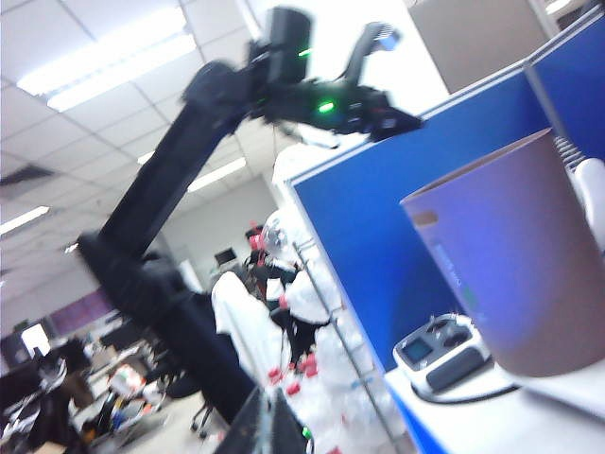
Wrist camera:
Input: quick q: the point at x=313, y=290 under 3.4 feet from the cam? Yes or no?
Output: no
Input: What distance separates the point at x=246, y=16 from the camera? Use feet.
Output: The point at x=246, y=16 appears at a camera distance of 7.4 feet.
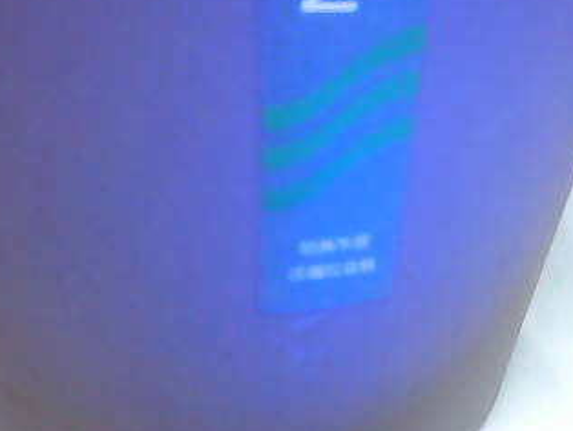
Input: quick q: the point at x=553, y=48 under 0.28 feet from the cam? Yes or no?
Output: no
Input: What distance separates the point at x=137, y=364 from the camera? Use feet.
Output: The point at x=137, y=364 appears at a camera distance of 0.5 feet.
